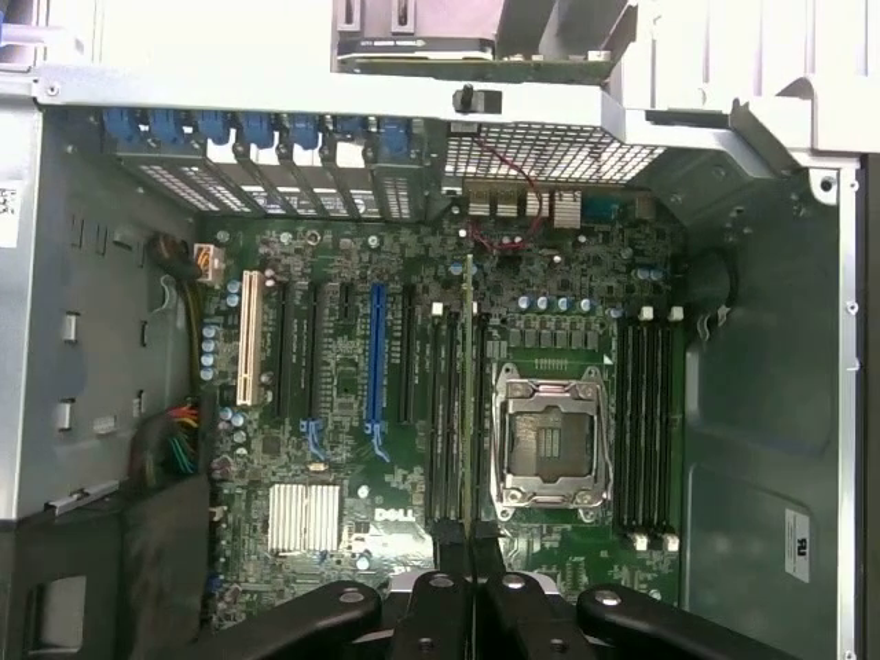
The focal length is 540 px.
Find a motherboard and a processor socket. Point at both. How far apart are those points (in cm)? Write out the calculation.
Motherboard: pixel (407, 374), depth ~ 35.0 cm
Processor socket: pixel (547, 422), depth ~ 35.5 cm
Gap in the image plane ~ 9.7 cm
Depth gap = 35.5 - 35.0 = 0.5 cm
Straight-line distance = sqrt(gap in the image plane**2 + depth gap**2) = sqrt(9.7**2 + 0.5**2) = 9.7 cm
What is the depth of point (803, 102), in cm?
22.1
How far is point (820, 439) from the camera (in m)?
0.23
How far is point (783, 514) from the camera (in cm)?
25.1
